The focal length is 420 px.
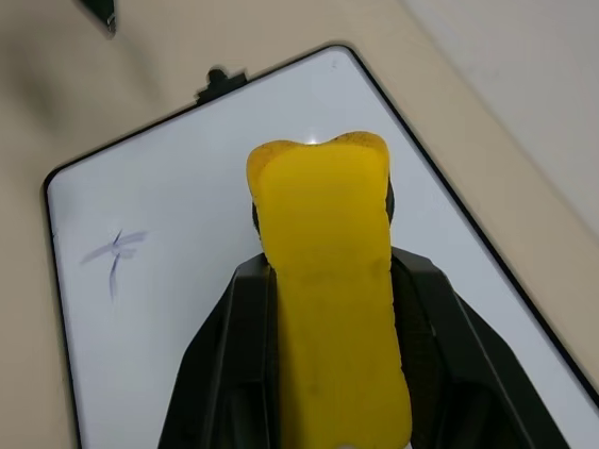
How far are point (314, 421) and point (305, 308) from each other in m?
0.020

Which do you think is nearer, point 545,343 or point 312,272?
point 312,272

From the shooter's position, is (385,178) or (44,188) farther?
(44,188)

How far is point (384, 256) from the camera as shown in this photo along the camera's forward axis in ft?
0.267

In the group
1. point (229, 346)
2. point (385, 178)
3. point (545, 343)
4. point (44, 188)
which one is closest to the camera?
point (229, 346)

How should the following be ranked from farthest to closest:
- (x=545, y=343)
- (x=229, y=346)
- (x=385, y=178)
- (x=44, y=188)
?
(x=44, y=188) > (x=545, y=343) > (x=385, y=178) > (x=229, y=346)

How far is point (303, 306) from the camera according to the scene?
78mm

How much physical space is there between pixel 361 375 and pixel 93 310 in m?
0.169

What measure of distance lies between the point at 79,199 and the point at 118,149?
35 mm

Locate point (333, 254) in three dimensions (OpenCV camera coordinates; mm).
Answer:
(6, 6, 80)

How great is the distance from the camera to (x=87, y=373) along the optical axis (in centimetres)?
18.8

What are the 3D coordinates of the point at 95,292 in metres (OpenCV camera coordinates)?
(-0.101, 0.034, 0.204)

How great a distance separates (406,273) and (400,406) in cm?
2.4

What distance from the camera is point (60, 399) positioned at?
0.600 feet

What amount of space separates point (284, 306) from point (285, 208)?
0.020m

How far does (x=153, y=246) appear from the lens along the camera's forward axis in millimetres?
210

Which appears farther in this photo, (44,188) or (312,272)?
(44,188)

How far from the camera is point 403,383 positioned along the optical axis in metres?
0.075

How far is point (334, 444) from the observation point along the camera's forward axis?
7.4 centimetres

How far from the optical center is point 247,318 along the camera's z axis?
0.226ft

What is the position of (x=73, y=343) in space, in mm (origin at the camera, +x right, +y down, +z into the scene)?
(-107, 56, 195)

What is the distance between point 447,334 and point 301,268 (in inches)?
1.11

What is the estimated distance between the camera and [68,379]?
188 millimetres
